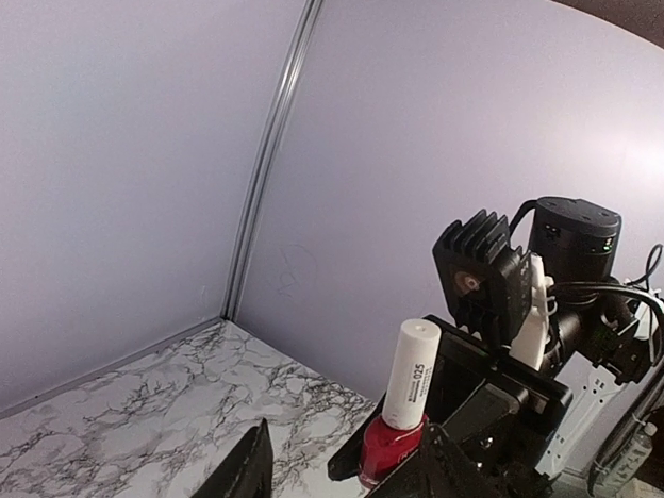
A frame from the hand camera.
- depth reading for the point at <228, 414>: 58.4 cm
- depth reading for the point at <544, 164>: 58.2 cm
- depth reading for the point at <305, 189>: 80.2 cm
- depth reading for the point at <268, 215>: 85.4 cm
